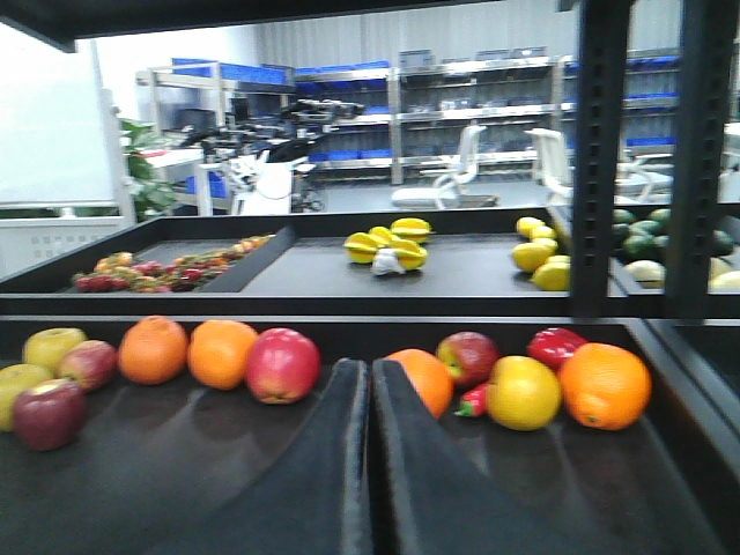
Input: How far should the jaws open to grab the red apple?
1) 16 centimeters 2) 26 centimeters 3) 10 centimeters
Output: 3
Input: Need depth of the red apple from the camera.
1) 184 centimeters 2) 114 centimeters 3) 44 centimeters 4) 71 centimeters
Output: 4
